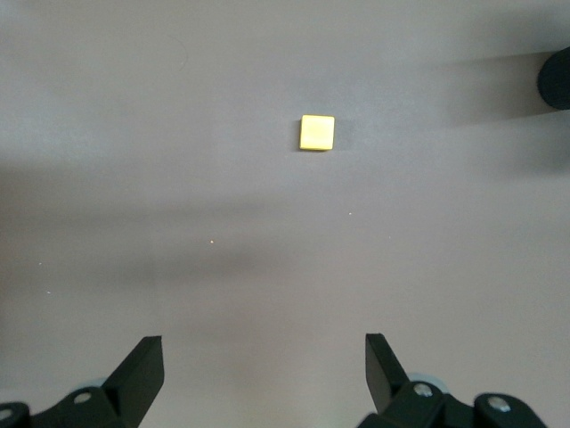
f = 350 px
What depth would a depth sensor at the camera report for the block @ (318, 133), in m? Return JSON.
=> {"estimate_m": 0.527}
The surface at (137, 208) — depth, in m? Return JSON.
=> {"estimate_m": 0.597}
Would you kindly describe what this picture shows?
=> A small yellow block sits on a plain grey surface, with two black gripper fingers at the bottom edge and part of a dark rounded object at the right edge.
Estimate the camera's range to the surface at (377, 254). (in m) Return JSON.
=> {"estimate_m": 0.607}
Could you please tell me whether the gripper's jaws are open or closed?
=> They are open.
